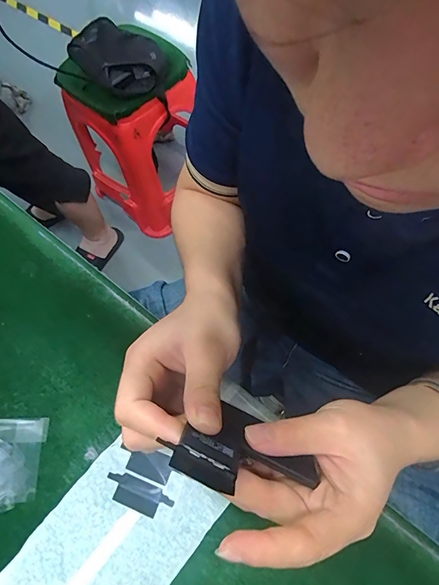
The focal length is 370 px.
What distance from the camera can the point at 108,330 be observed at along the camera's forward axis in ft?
1.024

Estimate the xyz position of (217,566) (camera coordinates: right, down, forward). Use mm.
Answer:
(-2, 178, 241)

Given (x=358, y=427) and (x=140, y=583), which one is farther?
(x=140, y=583)

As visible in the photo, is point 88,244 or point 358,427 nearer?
point 358,427

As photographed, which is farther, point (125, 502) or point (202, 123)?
point (202, 123)

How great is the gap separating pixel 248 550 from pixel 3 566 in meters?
0.202

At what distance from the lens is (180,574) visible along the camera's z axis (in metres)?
0.239

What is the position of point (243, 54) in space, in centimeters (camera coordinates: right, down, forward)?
(1.6, -15.3, 23.8)

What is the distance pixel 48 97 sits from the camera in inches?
57.39

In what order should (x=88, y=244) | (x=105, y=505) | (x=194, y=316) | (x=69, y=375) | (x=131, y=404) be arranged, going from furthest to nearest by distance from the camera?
(x=88, y=244) > (x=69, y=375) > (x=105, y=505) > (x=194, y=316) > (x=131, y=404)

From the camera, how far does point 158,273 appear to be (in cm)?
131.2

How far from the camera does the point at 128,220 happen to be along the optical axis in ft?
4.406

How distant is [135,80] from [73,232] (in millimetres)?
574

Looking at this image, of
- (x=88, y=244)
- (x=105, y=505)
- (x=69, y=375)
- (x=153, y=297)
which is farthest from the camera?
(x=88, y=244)

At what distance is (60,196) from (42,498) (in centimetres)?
75.2

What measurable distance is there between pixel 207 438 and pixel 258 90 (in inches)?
8.54

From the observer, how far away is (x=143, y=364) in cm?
20.9

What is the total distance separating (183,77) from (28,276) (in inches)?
30.83

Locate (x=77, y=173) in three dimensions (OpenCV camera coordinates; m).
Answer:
(-0.340, -0.285, 0.885)

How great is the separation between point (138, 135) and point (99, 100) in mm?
115

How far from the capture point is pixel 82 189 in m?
0.912

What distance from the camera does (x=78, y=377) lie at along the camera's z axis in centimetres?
29.8

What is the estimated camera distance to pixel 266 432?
0.200m
